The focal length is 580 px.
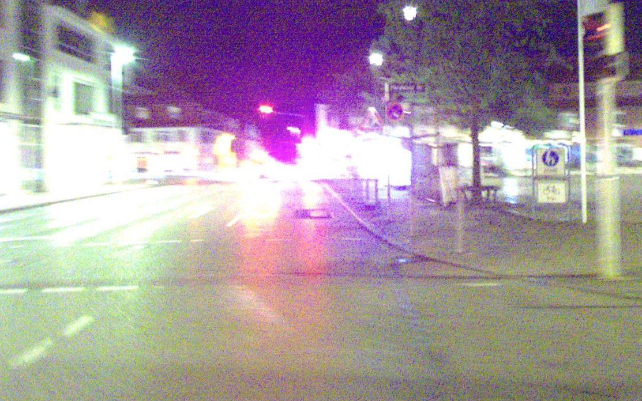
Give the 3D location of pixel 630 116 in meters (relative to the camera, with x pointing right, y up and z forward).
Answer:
(27.65, 7.40, 51.92)

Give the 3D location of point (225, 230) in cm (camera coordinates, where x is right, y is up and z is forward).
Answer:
(-202, -60, 1216)

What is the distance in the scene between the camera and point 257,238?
11110 mm

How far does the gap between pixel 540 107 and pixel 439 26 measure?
88.2 feet

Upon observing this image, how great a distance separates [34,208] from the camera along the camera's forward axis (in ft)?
72.0

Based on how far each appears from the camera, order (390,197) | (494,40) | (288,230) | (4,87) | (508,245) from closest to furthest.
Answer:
(508,245), (288,230), (494,40), (390,197), (4,87)

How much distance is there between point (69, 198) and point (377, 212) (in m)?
17.0

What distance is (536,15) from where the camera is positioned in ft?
51.7

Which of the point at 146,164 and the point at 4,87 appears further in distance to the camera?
the point at 146,164

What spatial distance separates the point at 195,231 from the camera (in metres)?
12.2

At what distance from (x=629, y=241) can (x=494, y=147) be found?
46644 millimetres

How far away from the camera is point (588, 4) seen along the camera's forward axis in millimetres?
11759

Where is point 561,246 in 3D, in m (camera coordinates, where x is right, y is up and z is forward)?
(3.67, -0.66, 9.02)

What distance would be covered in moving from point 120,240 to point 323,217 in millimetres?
5447

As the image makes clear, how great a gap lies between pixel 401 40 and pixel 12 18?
21.7 meters

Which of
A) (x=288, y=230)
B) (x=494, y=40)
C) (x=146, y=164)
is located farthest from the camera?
(x=146, y=164)

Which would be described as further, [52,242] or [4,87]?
[4,87]

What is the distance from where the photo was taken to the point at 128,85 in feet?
134

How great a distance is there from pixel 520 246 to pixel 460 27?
28.0 feet

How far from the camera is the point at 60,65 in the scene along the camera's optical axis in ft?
108

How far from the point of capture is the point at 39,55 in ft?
101

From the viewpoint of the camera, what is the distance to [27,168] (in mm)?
29549
